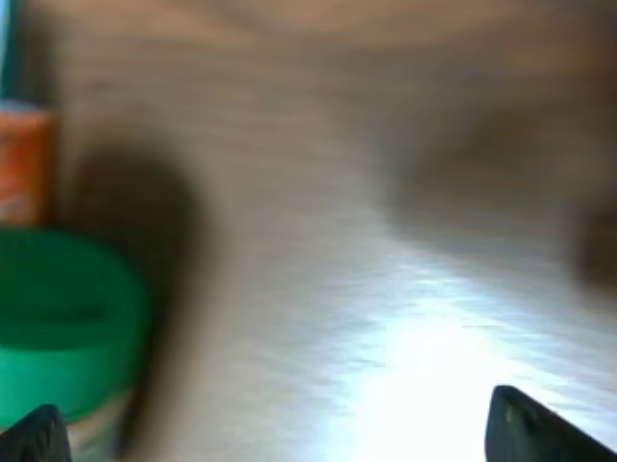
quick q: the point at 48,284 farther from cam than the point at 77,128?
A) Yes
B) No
B) No
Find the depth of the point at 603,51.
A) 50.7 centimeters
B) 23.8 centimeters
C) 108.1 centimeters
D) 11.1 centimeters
D) 11.1 centimeters
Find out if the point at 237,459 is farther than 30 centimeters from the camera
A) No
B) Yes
A) No
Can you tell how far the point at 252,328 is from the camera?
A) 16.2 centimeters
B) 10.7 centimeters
A) 16.2 centimeters
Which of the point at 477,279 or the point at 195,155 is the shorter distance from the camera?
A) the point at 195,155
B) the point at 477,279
B) the point at 477,279
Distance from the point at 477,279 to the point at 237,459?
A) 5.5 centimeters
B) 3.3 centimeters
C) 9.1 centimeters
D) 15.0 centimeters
C) 9.1 centimeters
